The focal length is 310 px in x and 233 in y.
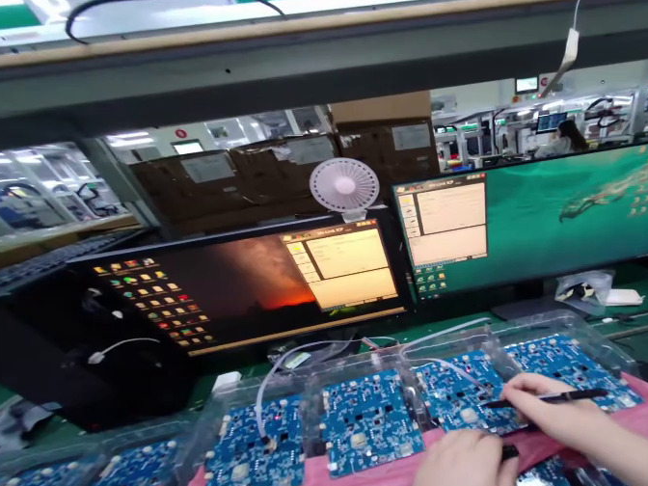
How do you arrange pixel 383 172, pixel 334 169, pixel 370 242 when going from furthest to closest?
1. pixel 383 172
2. pixel 370 242
3. pixel 334 169

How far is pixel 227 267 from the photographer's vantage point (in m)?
0.531

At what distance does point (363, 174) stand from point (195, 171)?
1.927ft

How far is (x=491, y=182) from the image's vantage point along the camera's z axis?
0.452 metres

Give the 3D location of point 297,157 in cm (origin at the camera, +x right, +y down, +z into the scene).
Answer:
(-5.5, -27.5, 85.0)

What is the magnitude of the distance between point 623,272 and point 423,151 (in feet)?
2.248

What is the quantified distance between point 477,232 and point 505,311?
262 millimetres

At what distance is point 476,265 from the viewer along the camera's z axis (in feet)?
1.729

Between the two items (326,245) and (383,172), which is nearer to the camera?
(326,245)

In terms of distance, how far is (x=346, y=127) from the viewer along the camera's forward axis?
846mm

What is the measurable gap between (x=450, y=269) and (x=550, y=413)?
36.0 cm

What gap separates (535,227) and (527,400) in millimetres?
399

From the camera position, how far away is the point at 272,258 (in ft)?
1.718

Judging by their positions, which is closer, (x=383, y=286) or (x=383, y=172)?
(x=383, y=286)

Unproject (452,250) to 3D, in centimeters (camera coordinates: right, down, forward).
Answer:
(22.3, 1.4, 51.0)

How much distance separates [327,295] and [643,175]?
61.5cm

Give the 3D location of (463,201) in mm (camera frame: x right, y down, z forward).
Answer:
(219, -91, 463)

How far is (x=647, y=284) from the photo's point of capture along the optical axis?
55.3 cm

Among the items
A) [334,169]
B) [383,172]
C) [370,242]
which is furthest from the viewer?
[383,172]

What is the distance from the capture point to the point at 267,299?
56.4 cm

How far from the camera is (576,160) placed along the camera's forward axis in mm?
423

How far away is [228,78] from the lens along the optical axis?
467 millimetres
